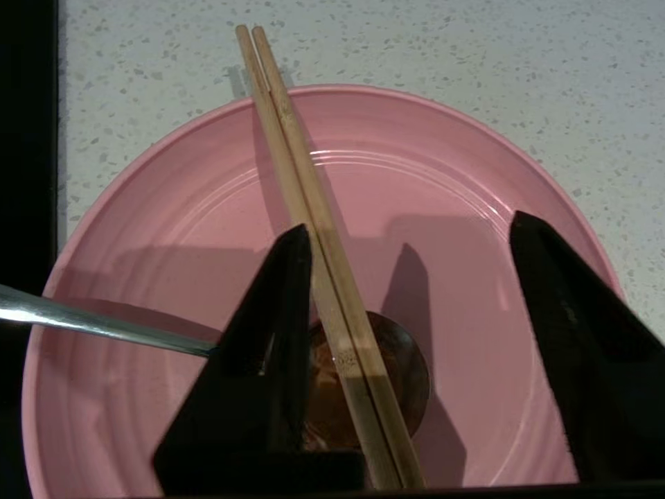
> Tell me the distance between the camera and the spot at <98, 132>.
198 mm
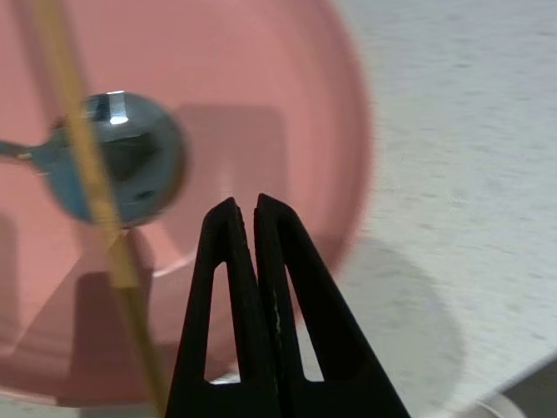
> Tell me the distance between the camera and the spoon at <115, 156>.
209 mm
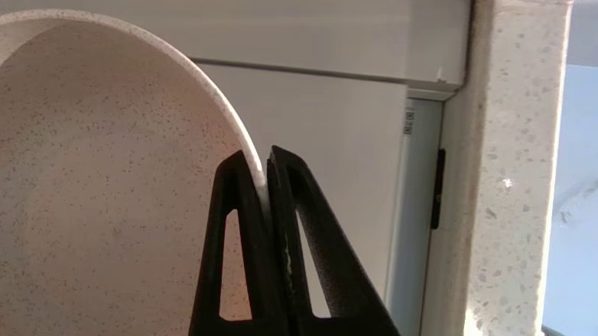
> Tell me the distance between the camera and the cream-white bowl at <43, 231>.
178 mm
